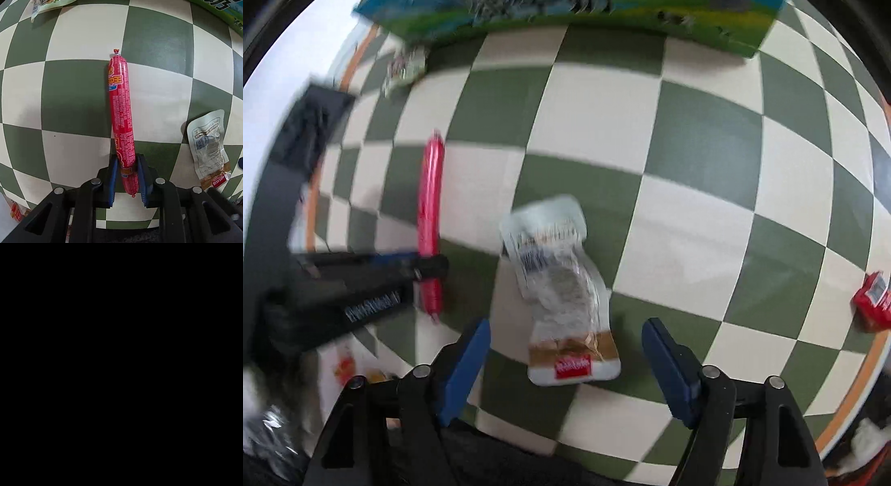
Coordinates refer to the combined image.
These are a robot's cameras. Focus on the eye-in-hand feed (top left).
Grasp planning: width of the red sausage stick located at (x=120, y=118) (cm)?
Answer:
1.5 cm
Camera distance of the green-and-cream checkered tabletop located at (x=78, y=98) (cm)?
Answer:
10.3 cm
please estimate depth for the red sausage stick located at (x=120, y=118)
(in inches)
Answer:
3.7 in
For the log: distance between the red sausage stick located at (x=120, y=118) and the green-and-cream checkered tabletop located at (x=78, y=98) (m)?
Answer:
0.045 m
